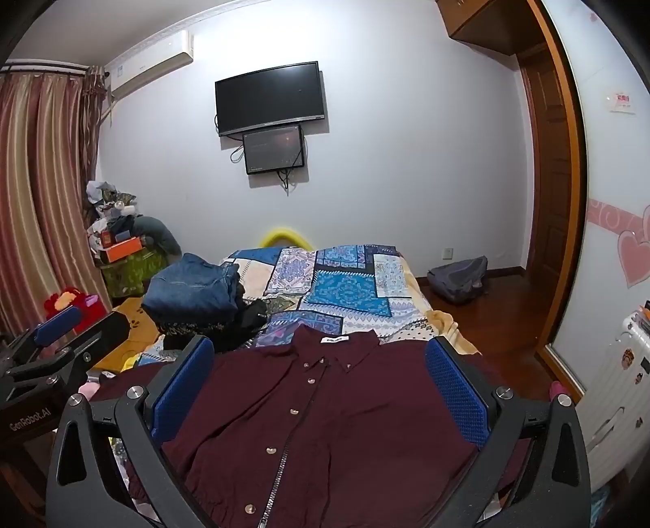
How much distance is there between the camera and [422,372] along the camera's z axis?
0.38 m

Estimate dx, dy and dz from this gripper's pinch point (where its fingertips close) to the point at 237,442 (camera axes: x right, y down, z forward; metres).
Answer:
(-0.108, 0.196, 0.137)

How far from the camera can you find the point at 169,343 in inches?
22.66

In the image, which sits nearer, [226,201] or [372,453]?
[372,453]

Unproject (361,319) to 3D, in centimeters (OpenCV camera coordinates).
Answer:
(12.0, 13.6, 66.5)

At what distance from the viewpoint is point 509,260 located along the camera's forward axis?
1770 mm

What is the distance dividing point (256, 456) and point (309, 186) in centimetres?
160.9

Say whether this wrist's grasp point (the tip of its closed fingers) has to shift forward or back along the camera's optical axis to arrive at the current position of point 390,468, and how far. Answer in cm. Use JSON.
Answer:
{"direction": "forward", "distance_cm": 8.7}

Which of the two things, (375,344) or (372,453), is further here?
(375,344)

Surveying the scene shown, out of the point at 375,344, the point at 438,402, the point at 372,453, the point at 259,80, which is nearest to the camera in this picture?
the point at 372,453

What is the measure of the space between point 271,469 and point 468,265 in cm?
174.2

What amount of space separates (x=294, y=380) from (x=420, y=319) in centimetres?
34.1

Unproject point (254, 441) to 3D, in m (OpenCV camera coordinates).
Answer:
(-0.084, 0.230, 0.270)

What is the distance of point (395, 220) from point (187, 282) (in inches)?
58.16

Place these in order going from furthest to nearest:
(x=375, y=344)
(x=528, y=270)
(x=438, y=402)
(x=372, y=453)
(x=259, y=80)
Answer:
(x=528, y=270)
(x=259, y=80)
(x=375, y=344)
(x=438, y=402)
(x=372, y=453)

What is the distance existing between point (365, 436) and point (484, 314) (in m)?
1.52

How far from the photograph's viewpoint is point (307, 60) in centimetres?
128.0

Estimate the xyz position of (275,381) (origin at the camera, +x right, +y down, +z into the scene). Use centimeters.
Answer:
(-7.8, 20.7, 42.8)

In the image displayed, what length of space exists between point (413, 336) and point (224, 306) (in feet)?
1.38

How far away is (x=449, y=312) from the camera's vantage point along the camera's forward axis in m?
1.47

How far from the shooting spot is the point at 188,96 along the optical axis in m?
1.37

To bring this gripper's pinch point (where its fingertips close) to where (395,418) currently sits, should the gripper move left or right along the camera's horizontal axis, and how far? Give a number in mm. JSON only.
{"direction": "right", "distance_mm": 107}

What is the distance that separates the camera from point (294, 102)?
4.455ft

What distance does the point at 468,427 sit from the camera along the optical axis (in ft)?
0.21

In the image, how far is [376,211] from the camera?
168.7cm

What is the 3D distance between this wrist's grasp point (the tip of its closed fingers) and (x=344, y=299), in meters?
0.65

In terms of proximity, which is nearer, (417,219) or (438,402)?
(438,402)
